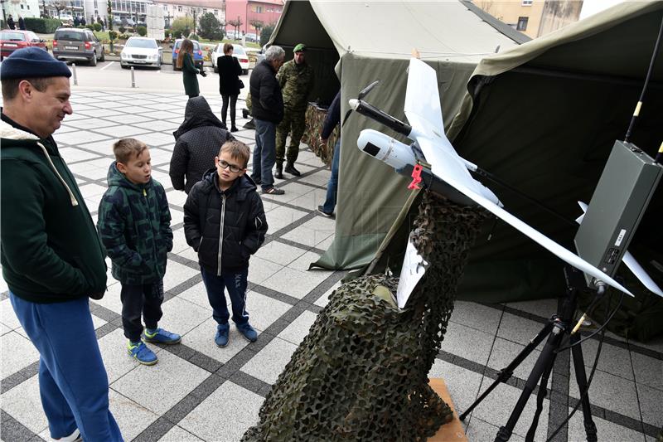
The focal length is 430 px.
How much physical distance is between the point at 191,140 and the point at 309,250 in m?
2.04

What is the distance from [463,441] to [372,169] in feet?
8.99

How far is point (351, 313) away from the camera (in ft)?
6.48

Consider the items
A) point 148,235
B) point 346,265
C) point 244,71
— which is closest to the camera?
point 148,235

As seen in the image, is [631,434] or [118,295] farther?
[118,295]

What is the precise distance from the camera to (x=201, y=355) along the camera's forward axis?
3.31 meters

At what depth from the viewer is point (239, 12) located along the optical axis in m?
56.2

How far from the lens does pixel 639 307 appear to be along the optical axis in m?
3.82

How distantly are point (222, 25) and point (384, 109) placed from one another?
51.0m

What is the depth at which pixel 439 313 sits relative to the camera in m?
2.14

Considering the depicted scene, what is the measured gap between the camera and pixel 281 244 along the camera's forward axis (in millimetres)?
5227

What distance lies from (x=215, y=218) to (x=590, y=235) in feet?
7.57

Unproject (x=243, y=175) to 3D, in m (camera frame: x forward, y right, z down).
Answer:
(3.09, -0.64, -0.33)

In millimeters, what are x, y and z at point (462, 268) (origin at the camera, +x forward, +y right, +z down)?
(2123, 651, 235)

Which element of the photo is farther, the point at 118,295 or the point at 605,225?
the point at 118,295

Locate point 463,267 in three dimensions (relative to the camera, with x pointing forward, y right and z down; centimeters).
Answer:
(213, 66, 23)

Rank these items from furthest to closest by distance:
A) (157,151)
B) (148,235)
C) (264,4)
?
(264,4) → (157,151) → (148,235)

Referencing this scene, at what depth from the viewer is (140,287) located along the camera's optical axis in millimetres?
2961

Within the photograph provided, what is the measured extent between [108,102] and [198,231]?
1199cm

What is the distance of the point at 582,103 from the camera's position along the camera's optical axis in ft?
11.1

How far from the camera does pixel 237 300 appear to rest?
10.9 ft

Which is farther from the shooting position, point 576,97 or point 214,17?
point 214,17

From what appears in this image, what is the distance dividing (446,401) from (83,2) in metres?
63.5
